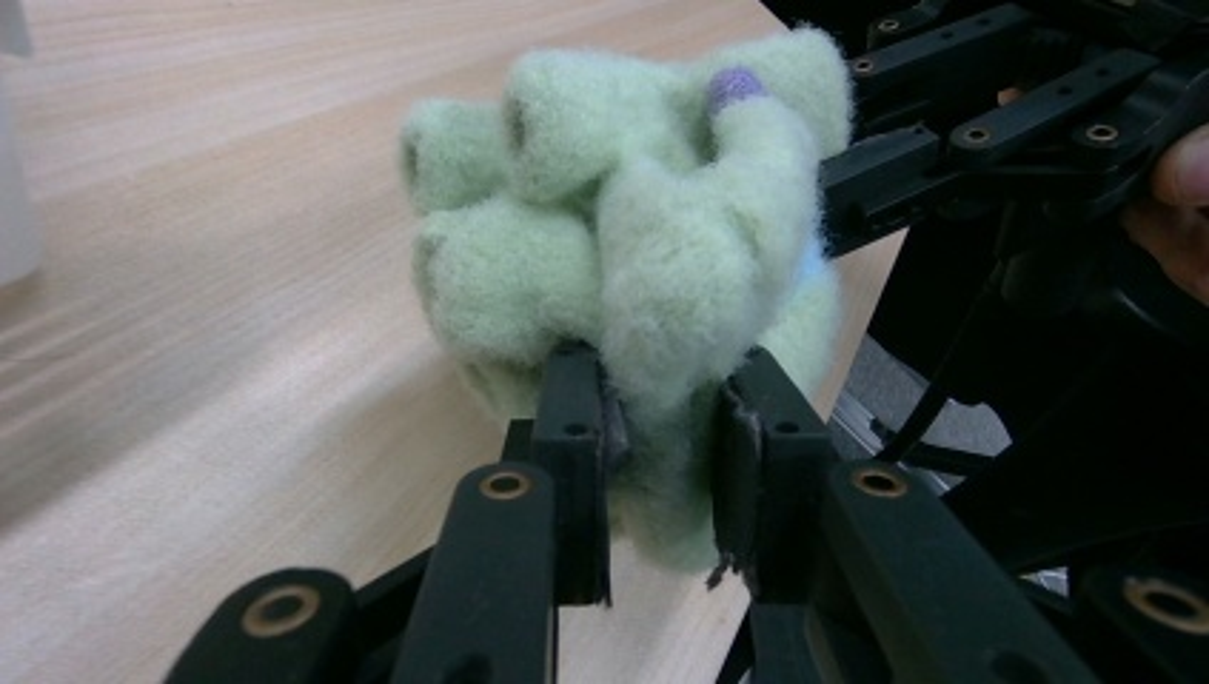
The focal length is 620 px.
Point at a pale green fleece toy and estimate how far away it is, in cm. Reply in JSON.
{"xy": [614, 192], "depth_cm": 8.7}
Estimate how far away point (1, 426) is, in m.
0.11
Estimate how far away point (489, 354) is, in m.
0.10
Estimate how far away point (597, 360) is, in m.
0.09
